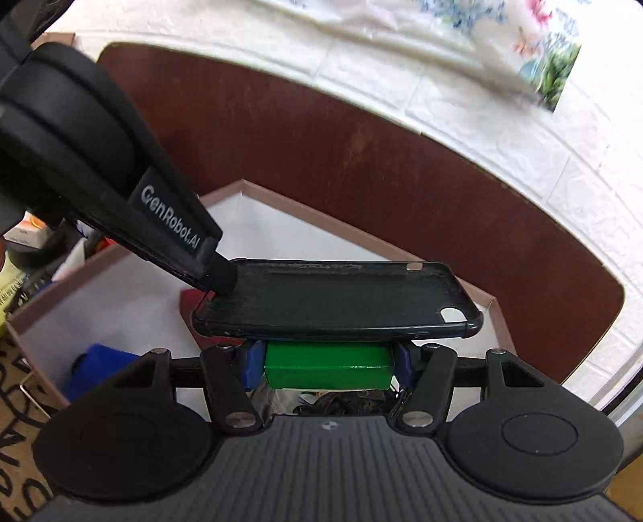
Compute the depth of point (84, 335) in camera coordinates.
0.137 m.
checking depth order, point (280, 209) or point (449, 378) nearer the camera?
Point (449, 378).
Camera distance of point (371, 16)?
0.222 m.
depth of point (155, 94)
0.295 m.
How far does the camera sit from point (395, 184)?
0.287 m.
